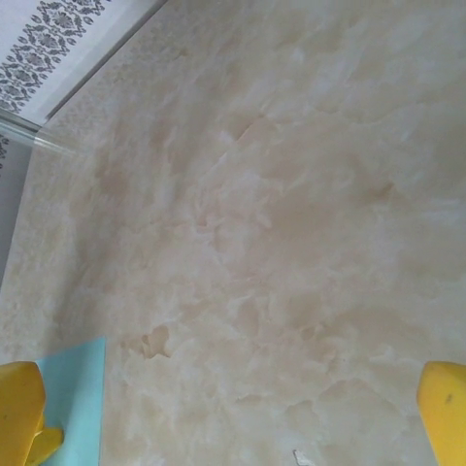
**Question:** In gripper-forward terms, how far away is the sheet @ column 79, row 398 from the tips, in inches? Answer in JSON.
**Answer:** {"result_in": 8.4}

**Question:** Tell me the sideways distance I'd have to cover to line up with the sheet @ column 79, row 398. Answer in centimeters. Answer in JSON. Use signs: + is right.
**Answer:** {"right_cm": -15.6}

